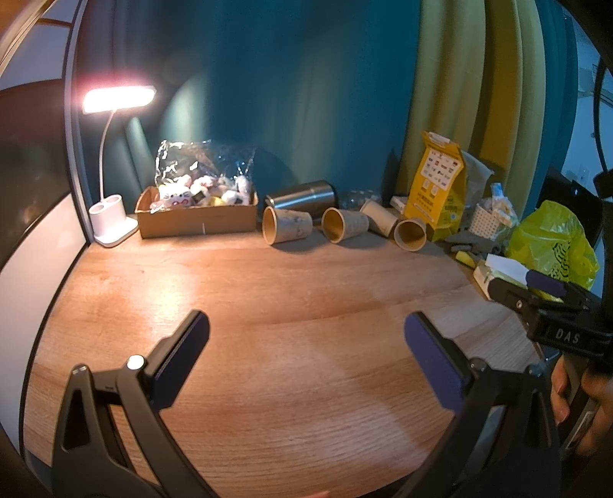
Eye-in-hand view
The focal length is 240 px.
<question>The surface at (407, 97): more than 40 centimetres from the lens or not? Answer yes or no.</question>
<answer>Yes.</answer>
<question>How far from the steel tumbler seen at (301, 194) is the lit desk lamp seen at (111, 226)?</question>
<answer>43.6 centimetres.</answer>
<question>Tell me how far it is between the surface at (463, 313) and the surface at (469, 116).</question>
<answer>61.3 centimetres.</answer>
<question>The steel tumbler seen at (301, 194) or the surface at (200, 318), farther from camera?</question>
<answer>The steel tumbler seen at (301, 194).</answer>
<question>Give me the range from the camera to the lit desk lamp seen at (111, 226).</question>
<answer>37.4 centimetres.</answer>
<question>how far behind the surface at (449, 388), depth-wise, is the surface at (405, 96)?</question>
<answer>44.1 centimetres.</answer>
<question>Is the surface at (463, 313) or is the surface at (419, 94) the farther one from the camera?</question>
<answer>The surface at (419, 94).</answer>
